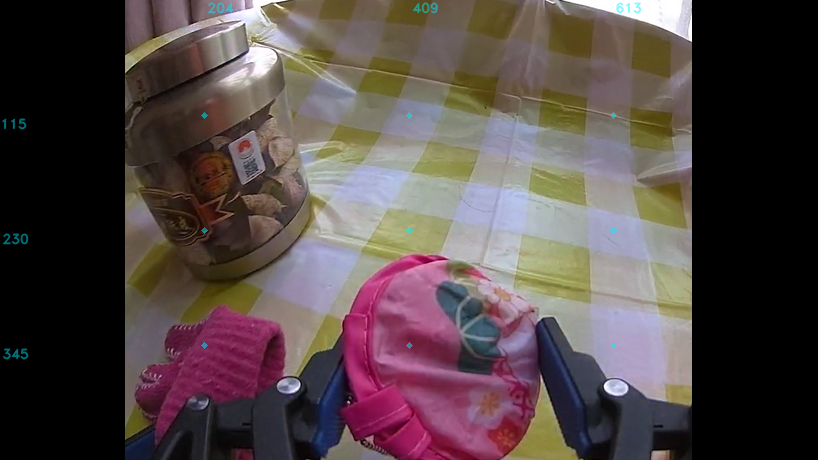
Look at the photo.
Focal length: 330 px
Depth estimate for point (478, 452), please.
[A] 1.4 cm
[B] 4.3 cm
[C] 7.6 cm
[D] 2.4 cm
[C]
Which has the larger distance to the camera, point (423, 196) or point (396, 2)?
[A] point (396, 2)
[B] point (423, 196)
[A]
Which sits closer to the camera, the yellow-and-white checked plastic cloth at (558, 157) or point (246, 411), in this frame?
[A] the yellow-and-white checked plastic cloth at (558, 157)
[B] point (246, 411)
[B]
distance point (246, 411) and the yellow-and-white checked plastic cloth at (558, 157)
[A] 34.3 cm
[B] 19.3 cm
[A]
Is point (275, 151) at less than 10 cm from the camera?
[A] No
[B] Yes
[A]
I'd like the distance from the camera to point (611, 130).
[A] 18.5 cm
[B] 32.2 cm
[B]
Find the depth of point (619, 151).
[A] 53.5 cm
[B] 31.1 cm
[B]
